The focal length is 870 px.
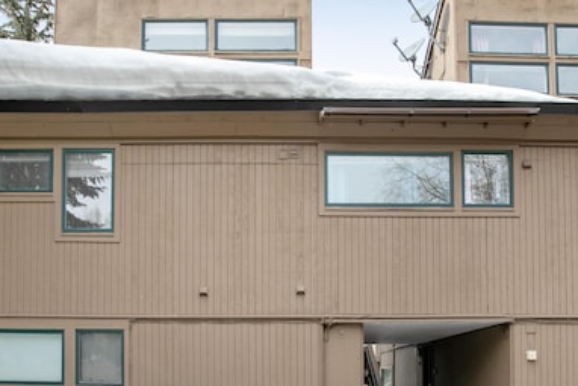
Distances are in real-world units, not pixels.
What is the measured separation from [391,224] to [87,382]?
14.7ft

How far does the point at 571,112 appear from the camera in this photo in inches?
443

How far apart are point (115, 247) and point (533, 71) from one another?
7.66 meters

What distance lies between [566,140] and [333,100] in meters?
3.28

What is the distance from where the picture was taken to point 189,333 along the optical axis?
11.5 metres

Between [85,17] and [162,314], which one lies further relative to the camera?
[85,17]

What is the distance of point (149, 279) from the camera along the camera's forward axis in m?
11.6

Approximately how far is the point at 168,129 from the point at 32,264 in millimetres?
2507

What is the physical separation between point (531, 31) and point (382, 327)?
6075 mm

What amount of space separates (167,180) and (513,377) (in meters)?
5.28

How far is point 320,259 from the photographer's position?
11.5 meters

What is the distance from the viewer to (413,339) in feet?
51.5

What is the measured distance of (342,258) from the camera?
37.8 ft

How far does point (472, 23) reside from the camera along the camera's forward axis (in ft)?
49.1

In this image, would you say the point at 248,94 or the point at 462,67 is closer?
the point at 248,94

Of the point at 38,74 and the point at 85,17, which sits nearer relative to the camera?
the point at 38,74

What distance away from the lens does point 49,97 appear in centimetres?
1135

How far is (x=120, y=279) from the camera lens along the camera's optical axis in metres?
11.6

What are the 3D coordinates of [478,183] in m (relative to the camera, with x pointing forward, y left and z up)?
(11.68, -2.56, 0.12)

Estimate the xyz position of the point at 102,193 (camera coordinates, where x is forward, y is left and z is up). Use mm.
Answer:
(11752, 2479, -1)

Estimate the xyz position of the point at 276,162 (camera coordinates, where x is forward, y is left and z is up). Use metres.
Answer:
(11.69, 0.17, 0.40)
